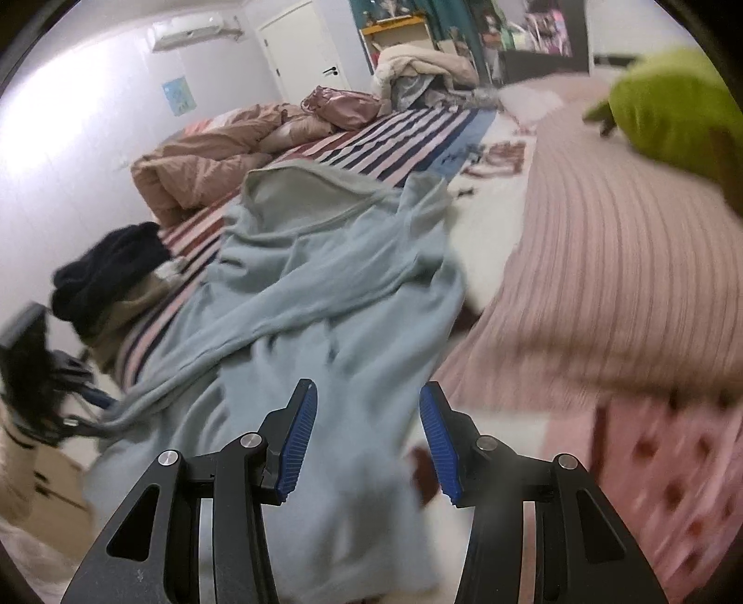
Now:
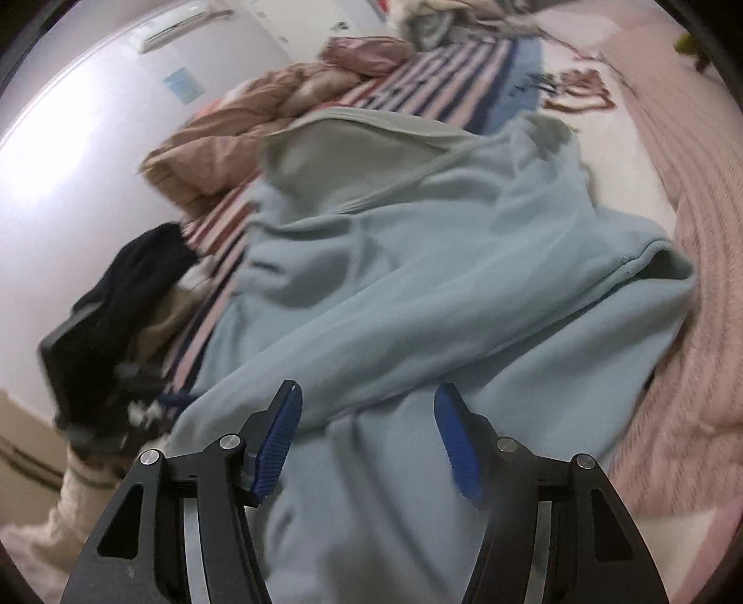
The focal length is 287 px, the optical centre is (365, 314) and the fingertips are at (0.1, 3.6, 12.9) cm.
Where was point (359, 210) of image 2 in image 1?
[303, 233]
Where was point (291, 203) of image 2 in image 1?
[257, 223]
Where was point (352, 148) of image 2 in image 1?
[307, 191]
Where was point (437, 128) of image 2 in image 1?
[370, 184]
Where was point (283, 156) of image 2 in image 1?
[257, 188]
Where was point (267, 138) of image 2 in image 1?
[248, 173]
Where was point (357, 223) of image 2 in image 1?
[297, 241]
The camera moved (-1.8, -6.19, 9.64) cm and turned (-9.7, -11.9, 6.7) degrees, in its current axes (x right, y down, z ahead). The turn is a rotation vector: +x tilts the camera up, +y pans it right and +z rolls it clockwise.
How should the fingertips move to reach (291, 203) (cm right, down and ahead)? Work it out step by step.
Same point in image 1: (257, 223)
Lens distortion: too large to triangulate
Depth ≈ 25.2 cm
Right of the camera ≈ -7.0 cm
Down from the camera ≈ -10.6 cm
Offset = (right, down, depth) - fingertips = (-7.0, -10.6, 25.2) - (0.1, 3.6, 12.9) = (-7.1, -14.2, 12.3) cm
Is that point where the fingertips would close? no
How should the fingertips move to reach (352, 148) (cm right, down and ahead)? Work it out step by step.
Same point in image 1: (307, 191)
Lens distortion: too large to triangulate
Depth ≈ 23.0 cm
Right of the camera ≈ -1.2 cm
Down from the camera ≈ -15.2 cm
Offset = (right, down, depth) - fingertips = (-1.2, -15.2, 23.0) - (0.1, 3.6, 12.9) = (-1.3, -18.8, 10.1) cm
Is that point where the fingertips would close? no
